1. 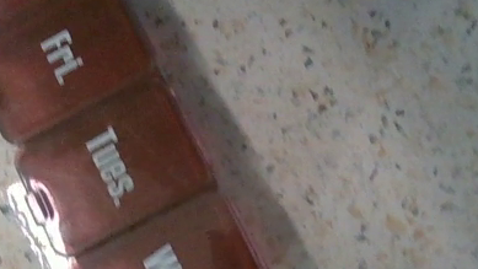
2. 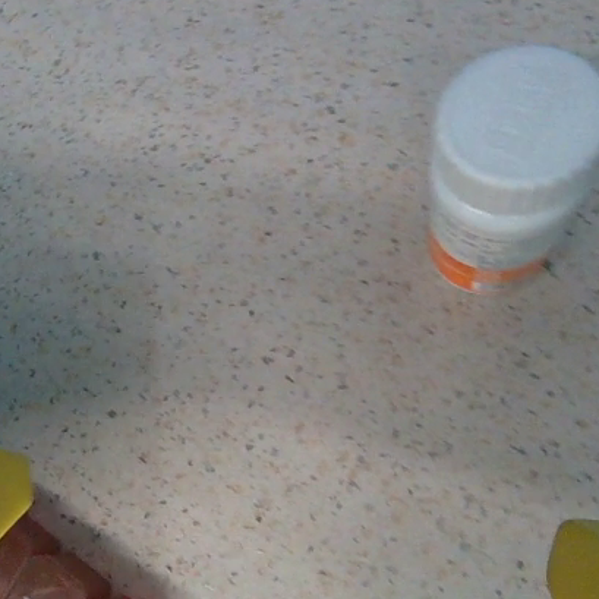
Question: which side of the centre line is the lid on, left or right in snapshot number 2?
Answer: Right

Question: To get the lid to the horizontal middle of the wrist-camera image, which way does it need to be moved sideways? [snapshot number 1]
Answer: Right

